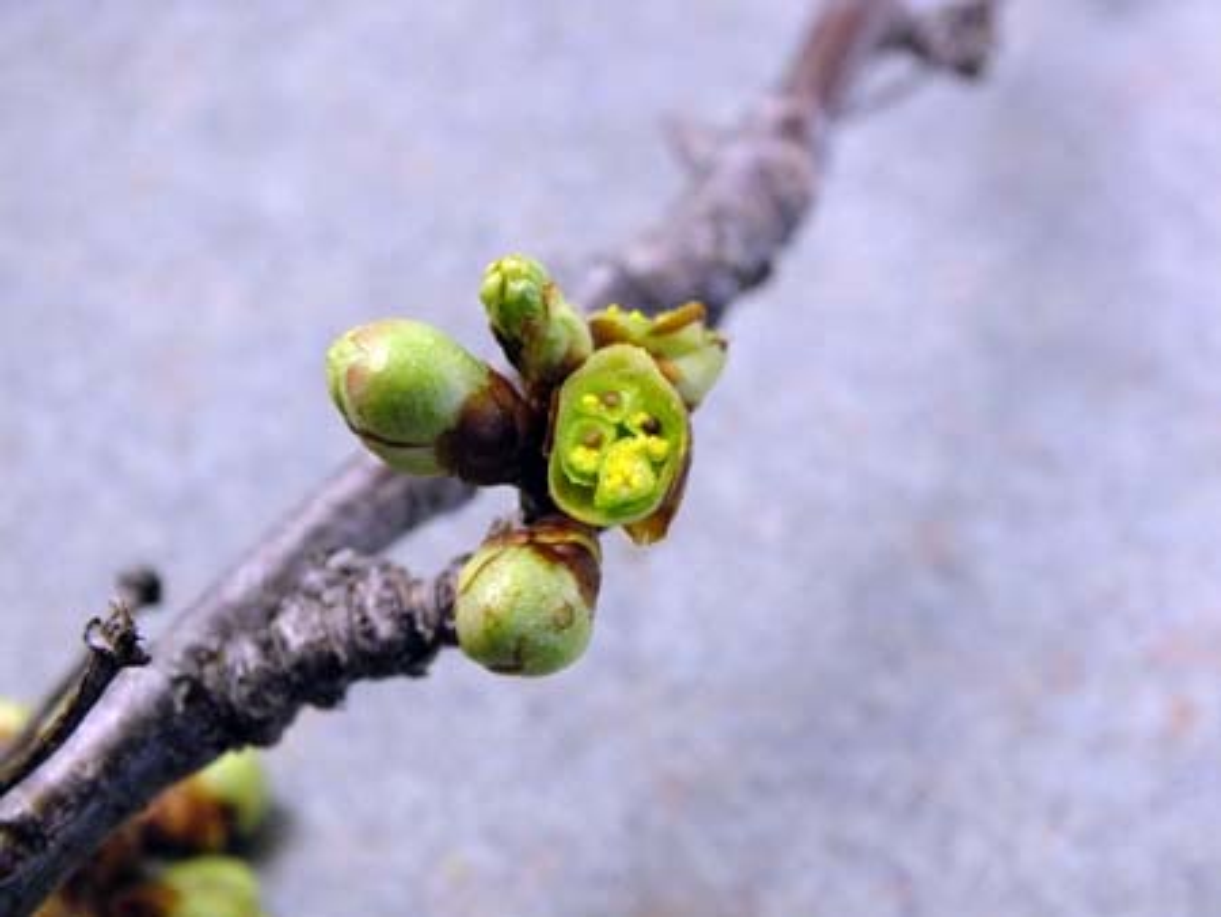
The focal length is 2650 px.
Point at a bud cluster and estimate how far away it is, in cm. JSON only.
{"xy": [538, 446], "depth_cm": 10.8}
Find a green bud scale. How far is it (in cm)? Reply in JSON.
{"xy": [427, 402], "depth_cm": 10.2}
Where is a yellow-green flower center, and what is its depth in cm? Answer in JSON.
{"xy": [614, 449], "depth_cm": 10.3}
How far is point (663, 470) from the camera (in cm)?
10.3
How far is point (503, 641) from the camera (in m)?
0.101
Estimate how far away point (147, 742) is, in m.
0.116
